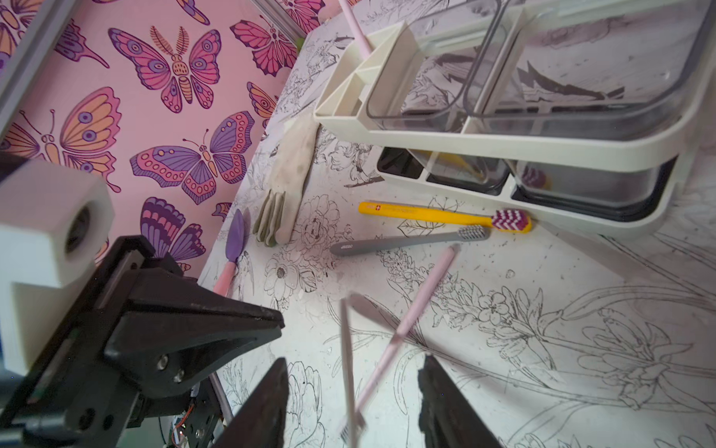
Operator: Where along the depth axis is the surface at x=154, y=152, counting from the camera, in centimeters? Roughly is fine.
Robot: Approx. 59cm.
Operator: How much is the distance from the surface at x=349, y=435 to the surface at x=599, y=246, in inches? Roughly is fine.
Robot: Approx. 9in.
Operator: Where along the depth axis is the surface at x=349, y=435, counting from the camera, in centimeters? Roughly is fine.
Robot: Approx. 24cm.
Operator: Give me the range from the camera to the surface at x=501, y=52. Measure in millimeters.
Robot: Approx. 145mm.
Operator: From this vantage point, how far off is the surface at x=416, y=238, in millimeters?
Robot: Approx. 260mm.
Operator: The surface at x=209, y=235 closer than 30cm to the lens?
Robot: No.
